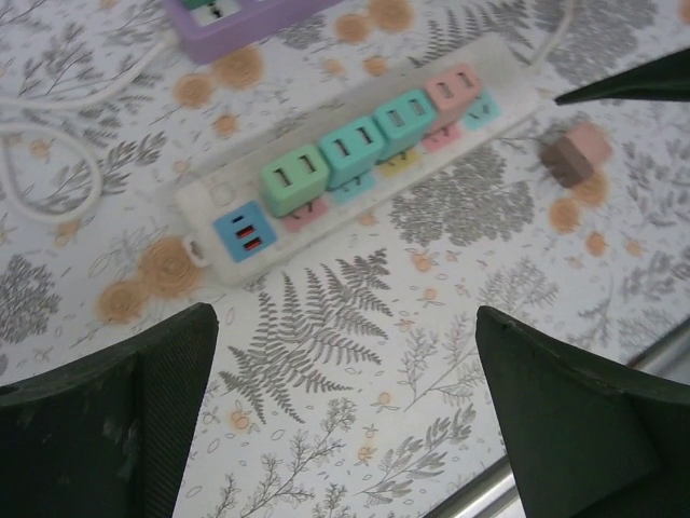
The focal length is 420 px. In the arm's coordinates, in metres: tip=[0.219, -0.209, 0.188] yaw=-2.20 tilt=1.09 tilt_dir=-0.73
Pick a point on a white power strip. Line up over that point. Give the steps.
White power strip: pixel (509, 99)
Spot straight below the gripper: (304, 332)
Offset right in the picture: about 0.162 m
Offset up in the picture: about 0.190 m
Picture right, in the arm's axes = (cos(yaw), sin(yaw)) = (cos(-2.20), sin(-2.20)) = (-0.589, -0.808)
Picture up, in the arm's axes = (-sin(yaw), cos(yaw)) = (0.808, -0.589)
Move = offset right * picture right + offset up * picture up = 0.162 * (-0.589, -0.808) + 0.190 * (0.808, -0.589) = (0.058, -0.243) m
Target = tip + move = (0.219, -0.209) + (0.058, -0.243) = (0.277, -0.452) m
Length of the move = sqrt(0.058^2 + (-0.243)^2) = 0.250 m
Lined up before the move (within 0.02 m)? 0.250 >= 0.02, so no
